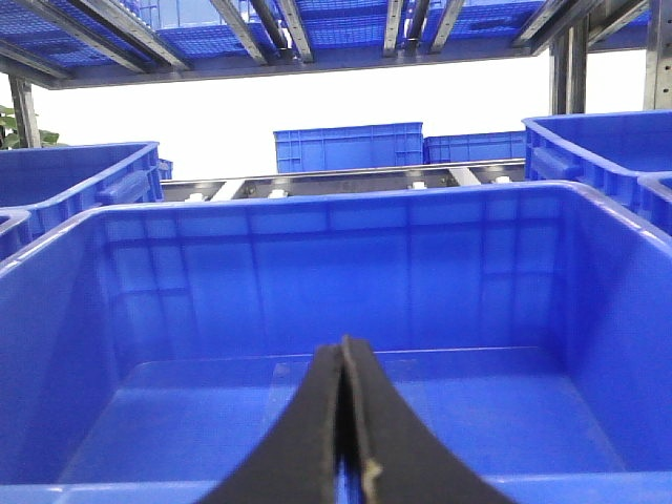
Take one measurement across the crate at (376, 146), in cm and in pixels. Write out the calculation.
Physical size: about 42.3 cm
Opposite edges: (276, 152), (421, 143)
Apparent size = sqrt((421 - 276)^2 + (152 - 143)^2) = 145 px
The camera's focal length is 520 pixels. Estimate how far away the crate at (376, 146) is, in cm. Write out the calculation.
Distance = focal length * physical size / apparent size = 520 * 42.3 / 145 = 151.7 cm
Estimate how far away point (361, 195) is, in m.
0.443
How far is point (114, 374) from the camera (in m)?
0.470
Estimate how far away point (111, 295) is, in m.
0.466
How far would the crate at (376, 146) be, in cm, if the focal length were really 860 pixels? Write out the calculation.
Distance = focal length * physical size / apparent size = 860 * 42.3 / 145 = 250.9 cm
